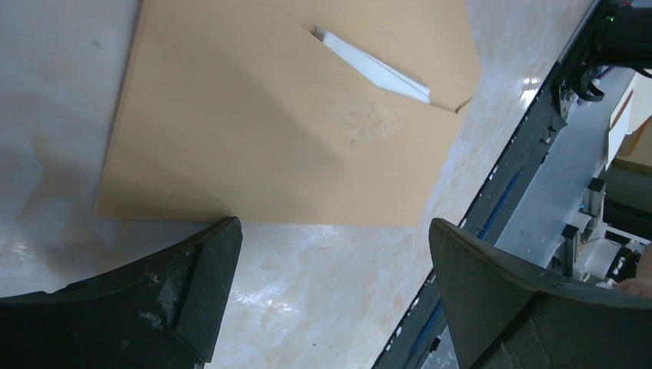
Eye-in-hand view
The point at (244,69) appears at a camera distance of 130 millimetres.
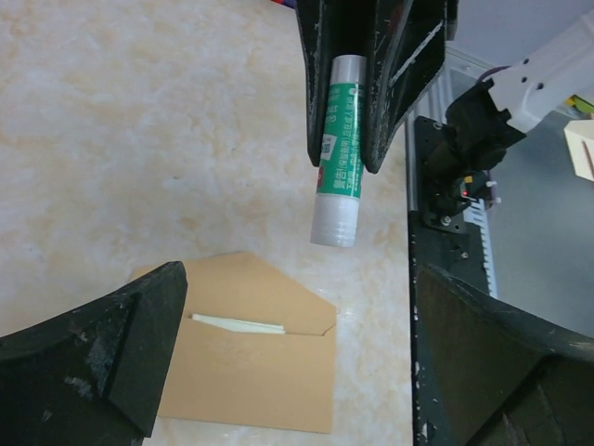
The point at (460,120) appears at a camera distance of 498 millimetres.
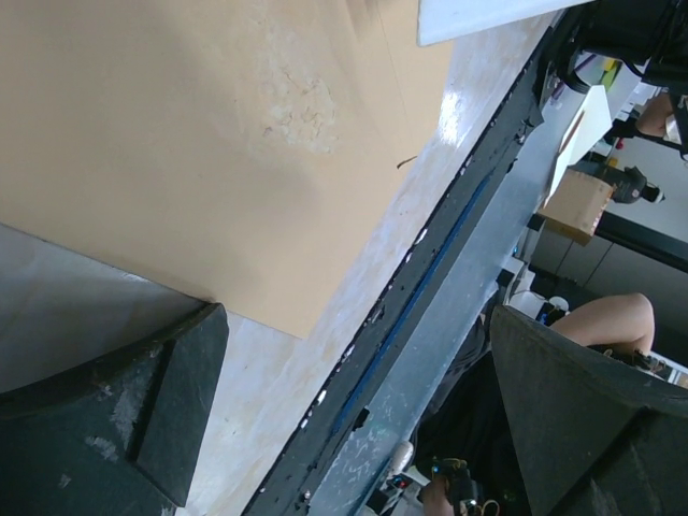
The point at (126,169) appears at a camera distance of 101 millimetres.
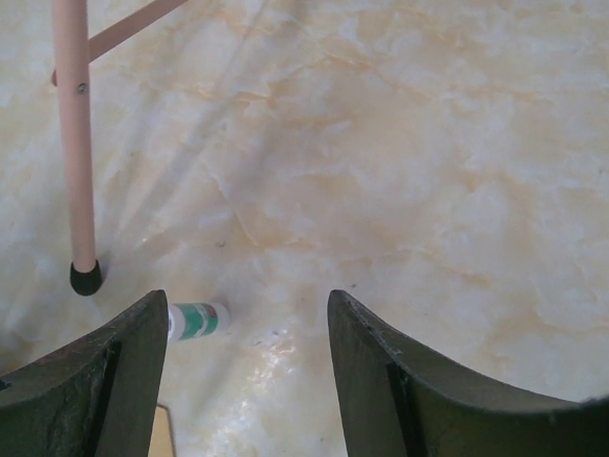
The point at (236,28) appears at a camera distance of 309 millimetres.
